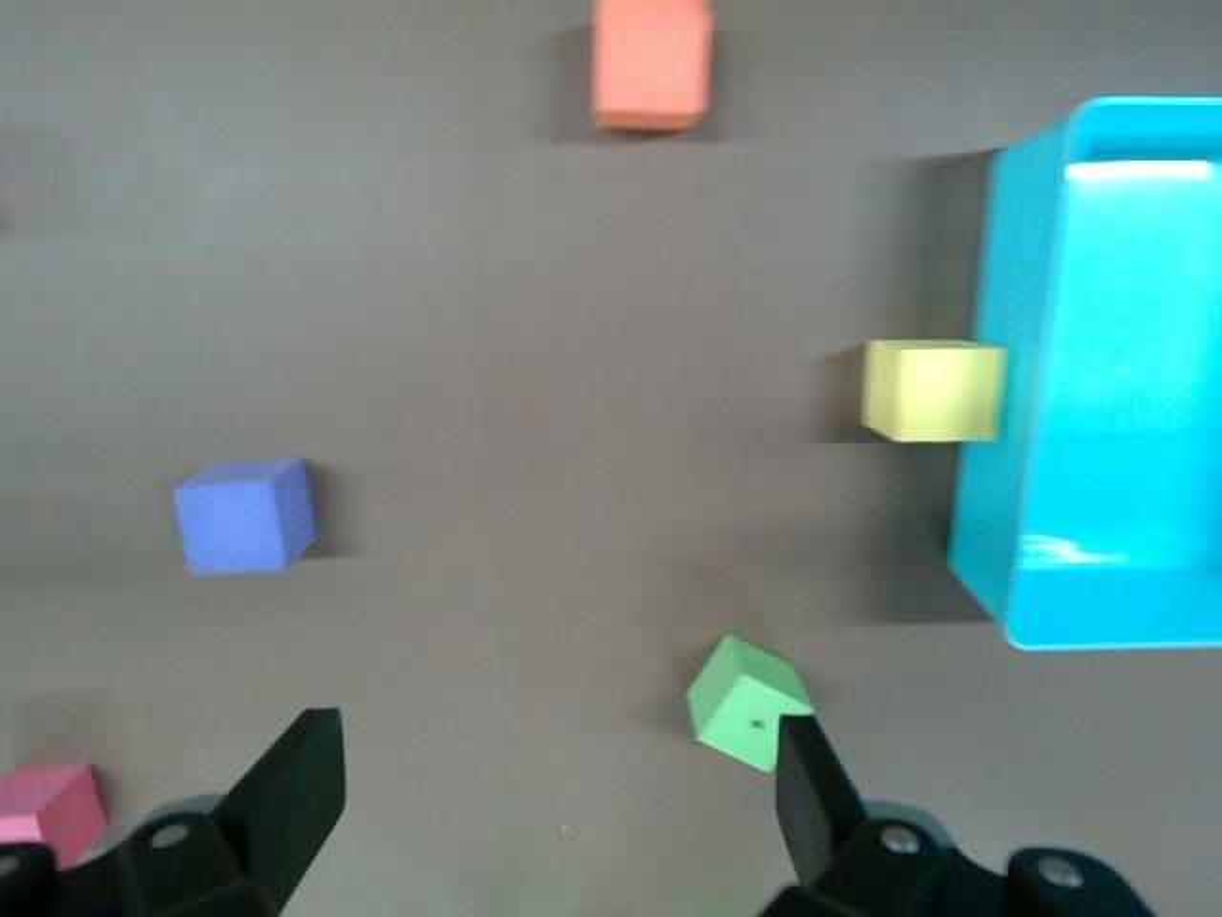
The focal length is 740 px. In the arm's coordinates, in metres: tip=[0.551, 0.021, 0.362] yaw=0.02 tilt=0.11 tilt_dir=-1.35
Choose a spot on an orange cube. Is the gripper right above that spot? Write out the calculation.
Orange cube: pixel (652, 42)
Where the gripper would land: (582, 429)
Error right in the picture ≈ 0.046 m
Error up in the picture ≈ 0.231 m
Picture right, in the arm's axes = (cos(yaw), sin(yaw)) = (cos(0.02), sin(0.02)) = (1.000, 0.020)
Picture up, in the arm's axes = (-sin(yaw), cos(yaw)) = (-0.020, 1.000)
Move = error right × picture right + error up × picture up = 0.046 × (1.000, 0.020) + 0.231 × (-0.020, 1.000) = (0.041, 0.232) m
Target = tip + move = (0.551, 0.021) + (0.041, 0.232) = (0.592, 0.253) m
Length of the move = √(0.041² + 0.232²) = 0.236 m
Lined up (within 0.02 m)? 0.236 ≥ 0.02, so no
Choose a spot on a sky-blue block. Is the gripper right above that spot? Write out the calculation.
Sky-blue block: pixel (243, 511)
Where the gripper would land: (582, 429)
Error right in the picture ≈ -0.218 m
Error up in the picture ≈ -0.037 m
Picture right, in the arm's axes = (cos(yaw), sin(yaw)) = (cos(0.02), sin(0.02)) = (1.000, 0.020)
Picture up, in the arm's axes = (-sin(yaw), cos(yaw)) = (-0.020, 1.000)
Move = error right × picture right + error up × picture up = -0.218 × (1.000, 0.020) + (-0.037) × (-0.020, 1.000) = (-0.217, -0.041) m
Target = tip + move = (0.551, 0.021) + (-0.217, -0.041) = (0.334, -0.020) m
Length of the move = √((-0.217)² + (-0.041)²) = 0.221 m
Lined up (within 0.02 m)? 0.221 ≥ 0.02, so no
